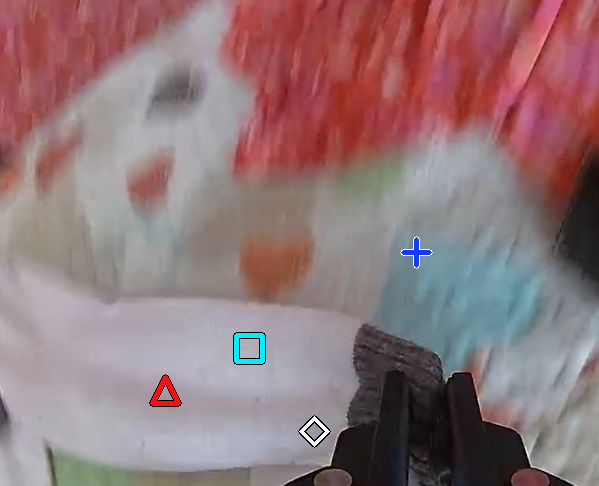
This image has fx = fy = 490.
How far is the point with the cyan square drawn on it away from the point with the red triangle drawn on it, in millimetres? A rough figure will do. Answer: Estimated: 72 millimeters.
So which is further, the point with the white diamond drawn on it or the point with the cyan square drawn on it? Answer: Looks like the point with the cyan square drawn on it.
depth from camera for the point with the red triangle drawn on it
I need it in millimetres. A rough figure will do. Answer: 320 millimeters, roughly.
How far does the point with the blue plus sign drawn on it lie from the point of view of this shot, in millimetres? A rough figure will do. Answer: 290 millimeters.
